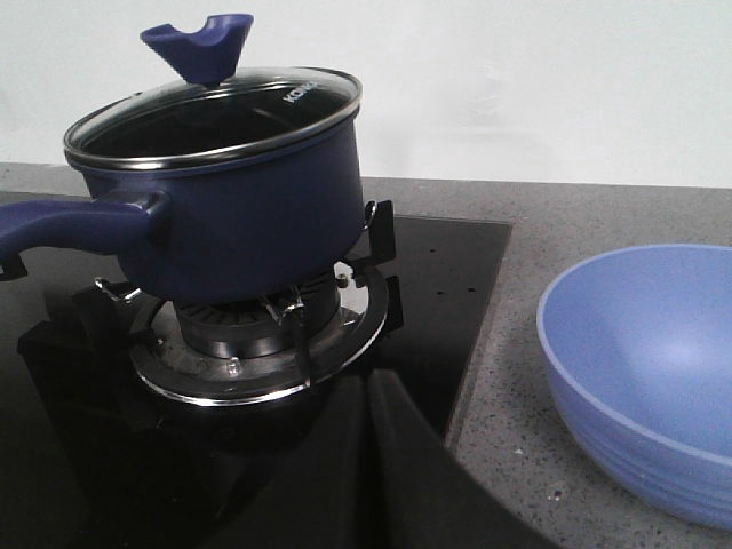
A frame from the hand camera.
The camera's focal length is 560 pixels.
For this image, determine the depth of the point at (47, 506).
28.1 cm
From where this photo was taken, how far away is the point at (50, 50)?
68.3 cm
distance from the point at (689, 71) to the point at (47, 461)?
55.8 cm
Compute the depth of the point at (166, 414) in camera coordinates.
32.5 cm
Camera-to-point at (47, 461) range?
30.7 cm
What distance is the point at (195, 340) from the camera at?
35.4 cm
